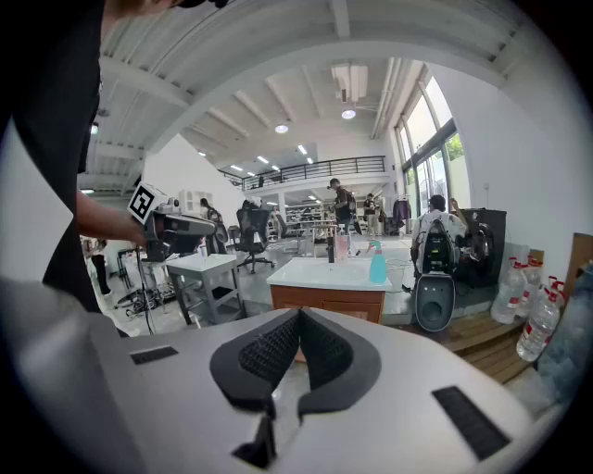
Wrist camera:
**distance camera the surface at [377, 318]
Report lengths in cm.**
60.7 centimeters.

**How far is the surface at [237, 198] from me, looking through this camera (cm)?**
523.2 centimeters.

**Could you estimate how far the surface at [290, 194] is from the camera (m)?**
7.472 meters.

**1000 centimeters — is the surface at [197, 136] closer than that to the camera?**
Yes.

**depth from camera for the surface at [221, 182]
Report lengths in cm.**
451.4 centimeters.

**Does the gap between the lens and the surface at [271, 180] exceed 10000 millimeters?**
No.

